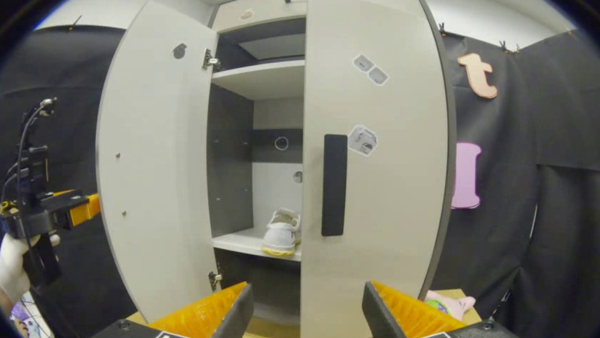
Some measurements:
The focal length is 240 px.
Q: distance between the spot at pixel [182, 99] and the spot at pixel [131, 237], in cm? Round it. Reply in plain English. Around 30 centimeters, point to point.
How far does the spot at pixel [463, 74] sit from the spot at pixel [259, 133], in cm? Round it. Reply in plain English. Roughly 95 centimeters in a straight line.
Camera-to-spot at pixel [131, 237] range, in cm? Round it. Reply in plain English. Approximately 27 centimeters.
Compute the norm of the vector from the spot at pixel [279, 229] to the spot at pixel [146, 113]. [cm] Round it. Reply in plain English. 35 centimeters
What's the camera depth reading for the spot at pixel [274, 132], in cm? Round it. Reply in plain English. Around 73 centimeters.
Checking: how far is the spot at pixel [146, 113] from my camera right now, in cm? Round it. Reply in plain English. 31 centimeters from the camera.
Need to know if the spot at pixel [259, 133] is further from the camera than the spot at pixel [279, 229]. yes
